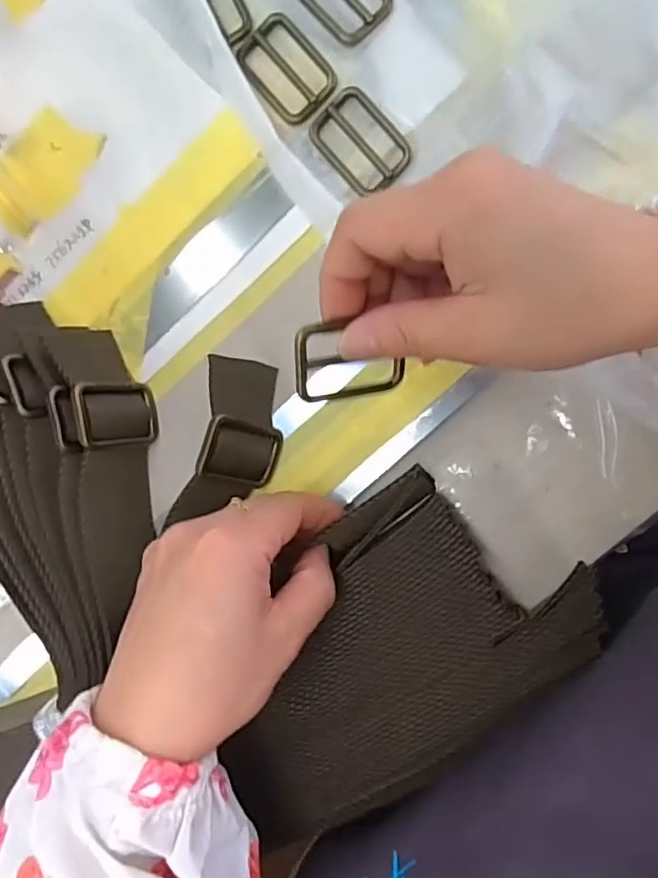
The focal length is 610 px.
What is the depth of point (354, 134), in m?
0.26
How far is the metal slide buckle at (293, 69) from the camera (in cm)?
26.7
